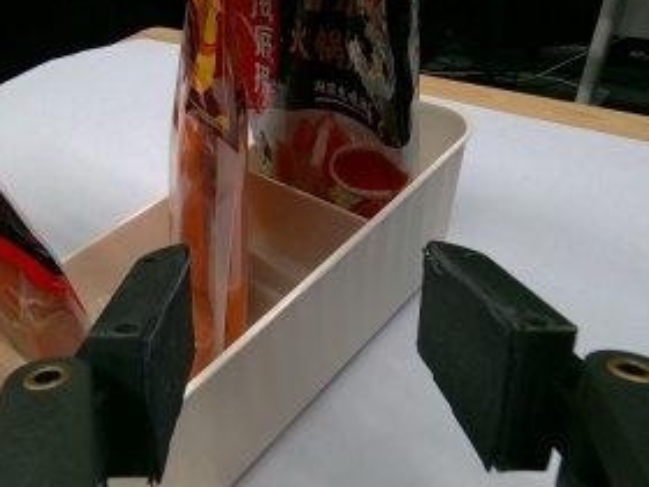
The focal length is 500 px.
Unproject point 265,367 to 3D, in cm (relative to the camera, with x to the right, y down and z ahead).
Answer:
(-2.1, 4.4, 17.7)

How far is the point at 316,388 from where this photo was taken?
0.228m

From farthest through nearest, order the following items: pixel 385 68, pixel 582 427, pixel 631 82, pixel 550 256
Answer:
pixel 631 82 > pixel 550 256 > pixel 385 68 > pixel 582 427

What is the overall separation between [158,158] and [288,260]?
0.653 ft

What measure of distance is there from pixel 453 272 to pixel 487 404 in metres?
0.022

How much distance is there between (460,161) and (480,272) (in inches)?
6.49

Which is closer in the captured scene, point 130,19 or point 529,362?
point 529,362

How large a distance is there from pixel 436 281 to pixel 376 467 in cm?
14.9

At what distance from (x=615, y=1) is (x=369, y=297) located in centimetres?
159.5

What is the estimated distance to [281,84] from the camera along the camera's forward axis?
266mm

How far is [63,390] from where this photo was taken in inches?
2.39

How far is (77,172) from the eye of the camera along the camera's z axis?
421mm

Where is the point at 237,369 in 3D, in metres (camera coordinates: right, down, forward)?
(-0.029, 0.041, 0.162)

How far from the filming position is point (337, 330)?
0.216 metres

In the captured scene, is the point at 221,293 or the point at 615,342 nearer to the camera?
the point at 221,293

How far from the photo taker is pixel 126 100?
524 millimetres

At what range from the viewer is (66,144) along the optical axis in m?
0.460

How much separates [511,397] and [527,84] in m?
1.966

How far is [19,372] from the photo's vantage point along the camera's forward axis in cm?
6.4

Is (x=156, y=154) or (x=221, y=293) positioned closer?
(x=221, y=293)

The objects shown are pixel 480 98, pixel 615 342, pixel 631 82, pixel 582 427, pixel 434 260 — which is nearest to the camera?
pixel 582 427

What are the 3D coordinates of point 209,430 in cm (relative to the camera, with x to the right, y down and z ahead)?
(-3.9, 6.3, 16.5)

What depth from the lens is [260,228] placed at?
0.304 meters
